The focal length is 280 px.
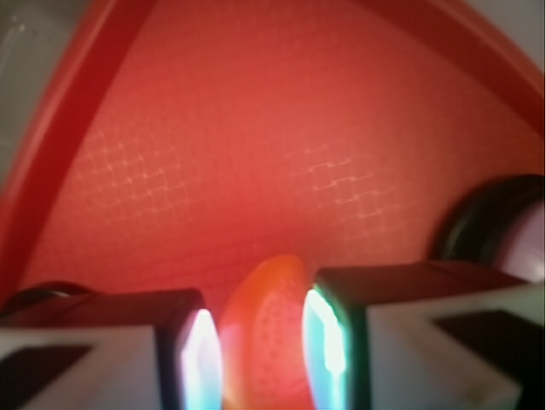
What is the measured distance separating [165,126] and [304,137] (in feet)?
0.20

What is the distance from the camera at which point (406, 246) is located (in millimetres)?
119

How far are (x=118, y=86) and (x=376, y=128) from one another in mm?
116

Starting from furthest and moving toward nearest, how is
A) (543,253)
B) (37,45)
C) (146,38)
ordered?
(37,45), (146,38), (543,253)

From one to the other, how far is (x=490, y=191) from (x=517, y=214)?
1.8 cm

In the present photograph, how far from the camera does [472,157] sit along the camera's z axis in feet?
0.38

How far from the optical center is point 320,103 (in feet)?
0.39

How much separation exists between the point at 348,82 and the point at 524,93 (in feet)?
0.25

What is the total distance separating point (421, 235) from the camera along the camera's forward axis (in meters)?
0.12

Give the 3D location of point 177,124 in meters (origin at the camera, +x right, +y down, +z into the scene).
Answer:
(-0.036, -0.037, 0.123)

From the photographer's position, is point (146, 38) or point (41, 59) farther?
point (41, 59)

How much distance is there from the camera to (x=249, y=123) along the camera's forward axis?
12.1 cm

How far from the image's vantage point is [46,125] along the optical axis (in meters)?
0.11

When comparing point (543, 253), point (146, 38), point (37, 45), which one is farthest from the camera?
point (37, 45)

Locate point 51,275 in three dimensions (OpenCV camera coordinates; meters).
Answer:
(-0.103, 0.033, 0.133)

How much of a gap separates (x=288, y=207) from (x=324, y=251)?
0.081ft

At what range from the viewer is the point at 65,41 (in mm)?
179

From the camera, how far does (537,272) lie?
8.7 centimetres

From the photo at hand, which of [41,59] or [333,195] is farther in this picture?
[41,59]

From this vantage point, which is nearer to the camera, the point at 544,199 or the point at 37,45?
the point at 544,199

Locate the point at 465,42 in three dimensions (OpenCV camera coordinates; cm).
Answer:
(8.4, -6.8, 10.5)

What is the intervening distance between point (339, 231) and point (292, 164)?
0.117ft

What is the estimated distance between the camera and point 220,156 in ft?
0.40
